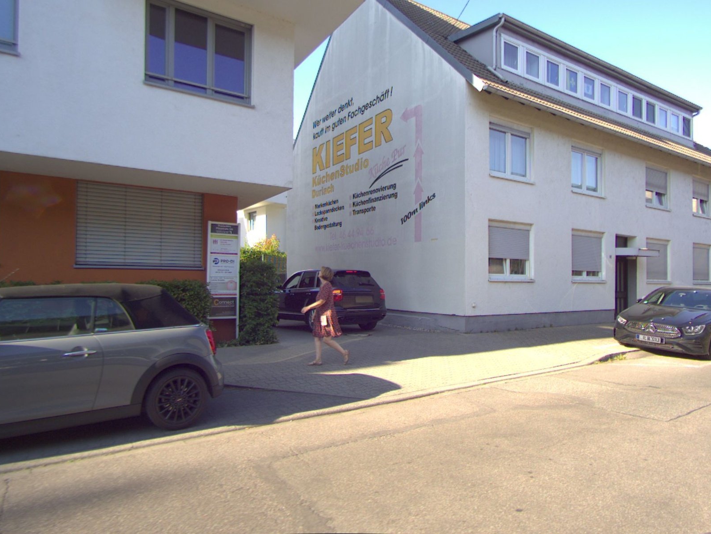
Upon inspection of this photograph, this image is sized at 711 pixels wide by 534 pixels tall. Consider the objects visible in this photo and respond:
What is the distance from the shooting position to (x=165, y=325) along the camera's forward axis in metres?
4.42

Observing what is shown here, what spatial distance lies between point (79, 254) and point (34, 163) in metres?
1.69

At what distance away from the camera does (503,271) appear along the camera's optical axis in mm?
12616

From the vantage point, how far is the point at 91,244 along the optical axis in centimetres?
818

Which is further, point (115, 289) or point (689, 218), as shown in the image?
point (689, 218)

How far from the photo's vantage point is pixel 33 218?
7.59 m

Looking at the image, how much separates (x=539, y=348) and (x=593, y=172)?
8.98 meters

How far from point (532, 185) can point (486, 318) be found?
418cm

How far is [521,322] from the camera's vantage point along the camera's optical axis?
12.8 metres

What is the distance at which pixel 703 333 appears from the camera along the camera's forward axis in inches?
363

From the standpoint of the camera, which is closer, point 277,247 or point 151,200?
point 151,200

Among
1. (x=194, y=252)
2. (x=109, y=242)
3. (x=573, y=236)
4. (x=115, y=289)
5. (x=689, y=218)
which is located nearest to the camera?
(x=115, y=289)

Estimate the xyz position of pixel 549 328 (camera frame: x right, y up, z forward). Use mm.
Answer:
(5176, -1583, 11814)

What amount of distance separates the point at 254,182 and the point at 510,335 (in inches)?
267

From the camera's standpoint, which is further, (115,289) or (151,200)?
(151,200)

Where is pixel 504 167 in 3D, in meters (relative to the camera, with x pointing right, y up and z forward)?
(4.25, 2.74, 12.72)

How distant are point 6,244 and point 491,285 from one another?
35.7 ft

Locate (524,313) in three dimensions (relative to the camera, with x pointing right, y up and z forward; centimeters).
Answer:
(492, -131, 1296)

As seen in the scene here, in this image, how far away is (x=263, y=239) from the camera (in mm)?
28194

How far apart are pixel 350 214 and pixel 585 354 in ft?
30.6

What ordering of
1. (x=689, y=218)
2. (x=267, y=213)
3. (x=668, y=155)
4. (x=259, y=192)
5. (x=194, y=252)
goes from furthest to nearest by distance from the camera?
(x=267, y=213), (x=689, y=218), (x=668, y=155), (x=259, y=192), (x=194, y=252)

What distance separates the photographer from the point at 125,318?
4281mm

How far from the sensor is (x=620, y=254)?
54.0 ft
